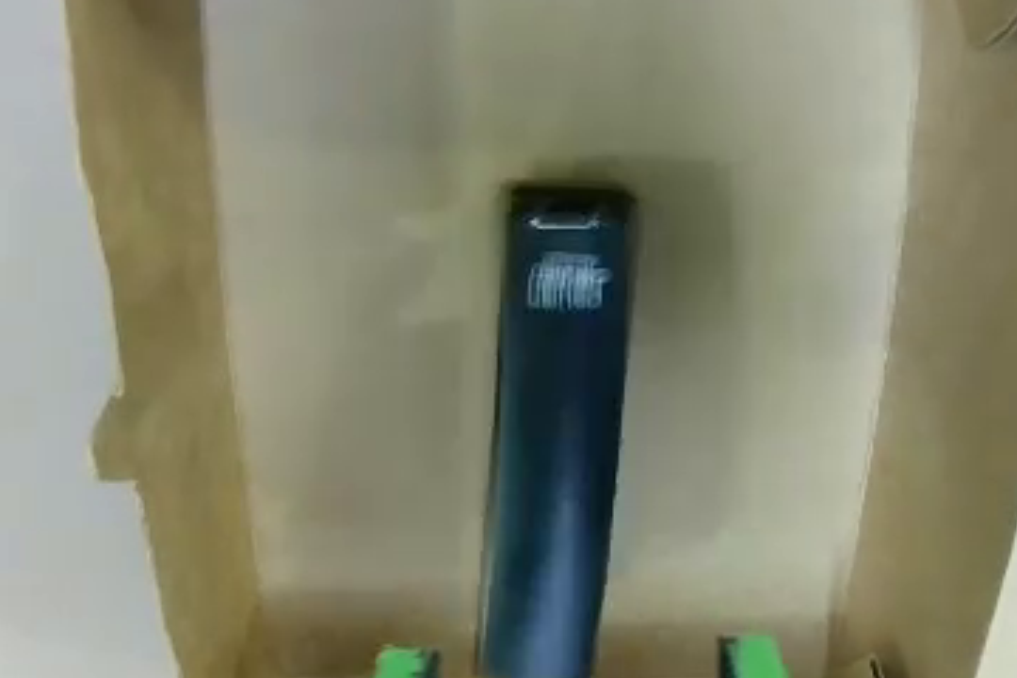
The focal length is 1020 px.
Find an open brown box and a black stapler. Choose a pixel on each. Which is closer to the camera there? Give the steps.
Open brown box: at (153, 365), depth ≈ 21.0 cm
Black stapler: at (560, 436), depth ≈ 23.5 cm
Comparison: 21.0 < 23.5
Closer to the camera: open brown box
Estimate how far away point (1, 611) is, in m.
0.305
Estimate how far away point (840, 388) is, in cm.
27.7
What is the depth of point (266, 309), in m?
0.267
